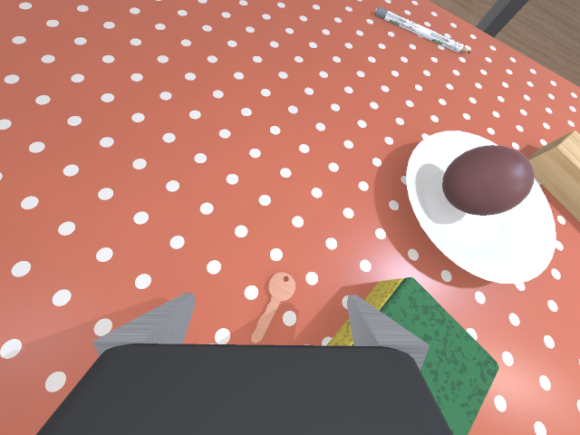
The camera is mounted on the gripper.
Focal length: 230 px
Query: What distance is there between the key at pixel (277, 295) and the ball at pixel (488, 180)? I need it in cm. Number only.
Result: 17.2
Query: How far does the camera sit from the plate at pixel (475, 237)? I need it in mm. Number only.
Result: 201
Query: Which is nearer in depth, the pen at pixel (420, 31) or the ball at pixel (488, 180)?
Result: ball
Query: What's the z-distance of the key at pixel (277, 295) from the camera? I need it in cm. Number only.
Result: 15.8
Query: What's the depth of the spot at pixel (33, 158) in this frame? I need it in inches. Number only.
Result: 6.5
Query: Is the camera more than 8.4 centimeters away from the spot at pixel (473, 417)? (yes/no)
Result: yes
